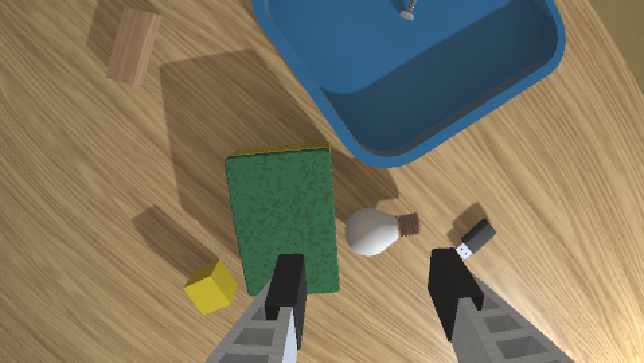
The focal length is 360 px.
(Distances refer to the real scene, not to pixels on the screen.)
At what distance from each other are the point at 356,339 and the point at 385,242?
0.402 ft

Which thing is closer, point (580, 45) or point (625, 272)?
point (580, 45)

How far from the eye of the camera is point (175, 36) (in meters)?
0.238

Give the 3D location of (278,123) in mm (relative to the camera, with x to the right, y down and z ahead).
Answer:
(-31, -43, 256)

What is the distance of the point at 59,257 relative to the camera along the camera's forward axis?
292 mm

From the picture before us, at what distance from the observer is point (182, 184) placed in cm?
26.9

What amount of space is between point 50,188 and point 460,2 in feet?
1.265

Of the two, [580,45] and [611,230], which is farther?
[611,230]

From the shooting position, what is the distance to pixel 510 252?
28.4 centimetres

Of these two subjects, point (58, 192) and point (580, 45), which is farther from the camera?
point (58, 192)

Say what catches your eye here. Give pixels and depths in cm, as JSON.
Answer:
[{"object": "bulb", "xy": [378, 230], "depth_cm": 24.3}, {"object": "bolt", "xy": [409, 10], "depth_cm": 22.3}, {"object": "tray", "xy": [404, 61], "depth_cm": 23.9}, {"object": "block", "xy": [211, 287], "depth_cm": 26.2}, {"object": "sponge", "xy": [284, 211], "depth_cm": 23.8}, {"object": "plug", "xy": [475, 238], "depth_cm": 27.0}]

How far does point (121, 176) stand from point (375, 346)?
277 millimetres

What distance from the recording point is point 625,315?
310 millimetres

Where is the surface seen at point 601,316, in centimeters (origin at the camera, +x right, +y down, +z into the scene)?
(33.2, 15.3, 30.8)

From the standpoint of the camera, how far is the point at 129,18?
218mm

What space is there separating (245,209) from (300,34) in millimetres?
127

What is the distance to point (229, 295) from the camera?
0.271 meters

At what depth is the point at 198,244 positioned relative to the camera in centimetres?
28.4
